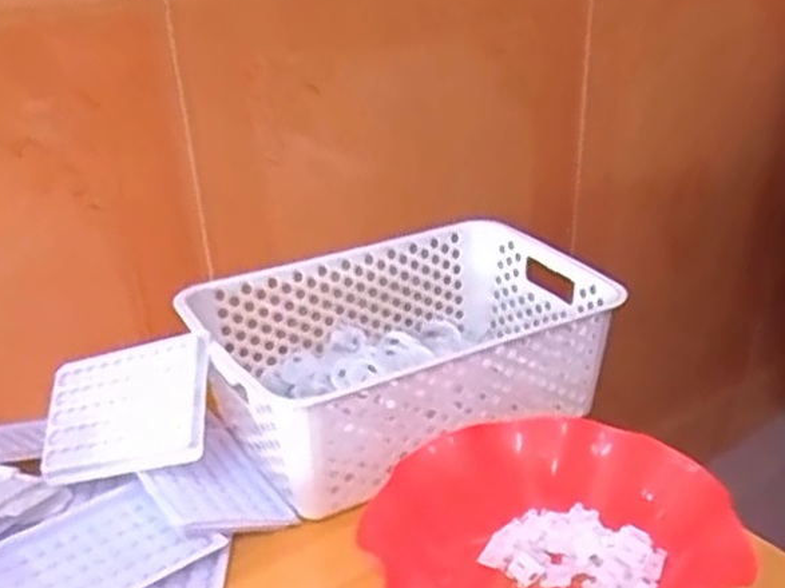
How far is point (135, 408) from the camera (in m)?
0.624
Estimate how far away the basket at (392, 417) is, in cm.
72.7
